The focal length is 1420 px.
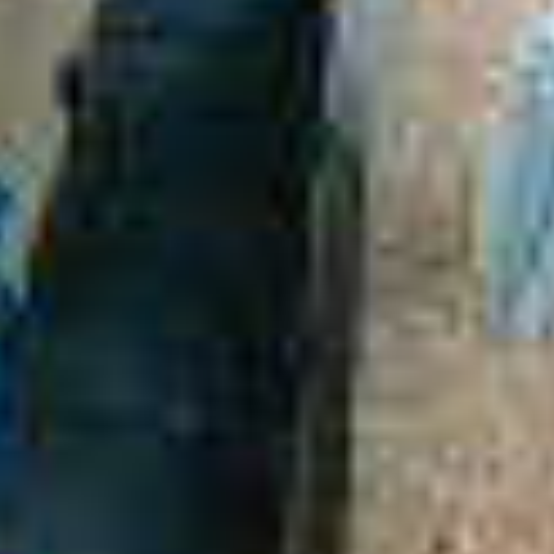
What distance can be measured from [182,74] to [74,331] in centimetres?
3.6

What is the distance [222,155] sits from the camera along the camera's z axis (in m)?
0.153

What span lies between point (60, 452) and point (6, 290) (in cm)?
10.9

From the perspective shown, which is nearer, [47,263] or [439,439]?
[47,263]

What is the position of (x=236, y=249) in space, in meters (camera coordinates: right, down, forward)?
(-0.004, -0.003, 0.147)

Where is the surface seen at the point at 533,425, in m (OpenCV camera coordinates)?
(0.050, 0.029, 0.283)

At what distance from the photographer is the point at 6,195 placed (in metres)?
0.241

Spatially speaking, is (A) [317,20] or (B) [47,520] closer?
(B) [47,520]

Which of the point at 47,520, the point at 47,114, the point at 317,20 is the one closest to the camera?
the point at 47,520

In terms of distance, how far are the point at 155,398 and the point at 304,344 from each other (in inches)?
0.97

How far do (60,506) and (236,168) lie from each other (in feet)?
0.145

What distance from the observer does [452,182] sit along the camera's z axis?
0.332 meters

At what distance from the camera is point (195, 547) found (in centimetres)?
12.7

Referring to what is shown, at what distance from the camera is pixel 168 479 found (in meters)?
0.129

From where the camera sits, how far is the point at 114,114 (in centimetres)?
15.7

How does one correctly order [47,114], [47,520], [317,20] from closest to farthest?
1. [47,520]
2. [317,20]
3. [47,114]

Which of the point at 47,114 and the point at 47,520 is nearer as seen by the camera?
the point at 47,520

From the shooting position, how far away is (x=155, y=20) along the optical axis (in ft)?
0.541

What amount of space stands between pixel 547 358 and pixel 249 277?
157 mm

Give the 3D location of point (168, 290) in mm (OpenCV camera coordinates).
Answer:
(-11, 1, 141)

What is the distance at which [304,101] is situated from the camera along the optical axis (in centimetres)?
16.6

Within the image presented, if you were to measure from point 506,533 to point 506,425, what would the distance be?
0.024 meters

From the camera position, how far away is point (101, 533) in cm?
12.4
